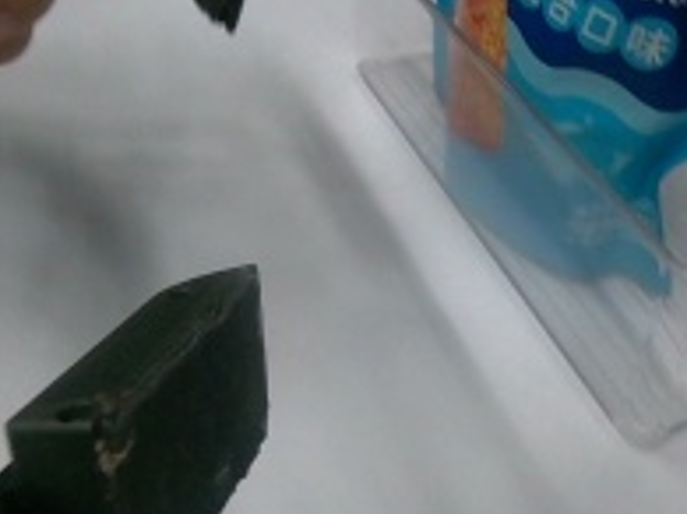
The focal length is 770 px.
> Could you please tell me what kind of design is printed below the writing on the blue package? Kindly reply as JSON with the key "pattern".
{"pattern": "wavy bands in shades of blue"}
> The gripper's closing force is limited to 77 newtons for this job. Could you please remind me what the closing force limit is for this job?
The closing force limit is 77 newtons.
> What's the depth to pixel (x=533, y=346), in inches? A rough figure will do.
approx. 10 inches
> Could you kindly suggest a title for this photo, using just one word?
Snack
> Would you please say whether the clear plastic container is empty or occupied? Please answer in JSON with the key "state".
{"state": "occupied"}
